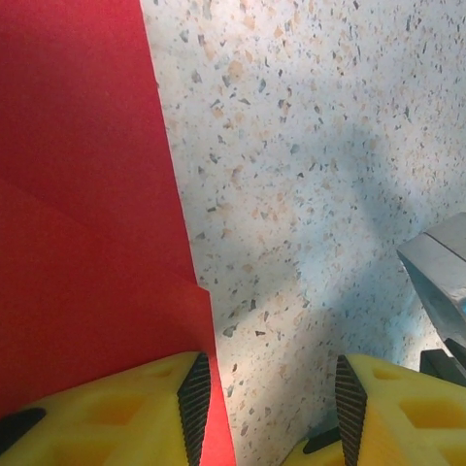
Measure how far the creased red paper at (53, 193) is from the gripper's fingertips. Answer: About 6.3 centimeters from the creased red paper at (53, 193).
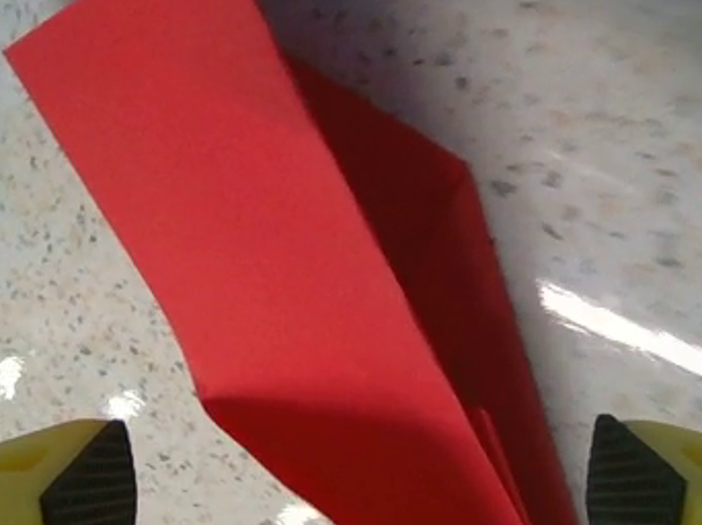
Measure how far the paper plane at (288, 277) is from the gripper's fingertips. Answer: About 6.8 centimeters from the paper plane at (288, 277).
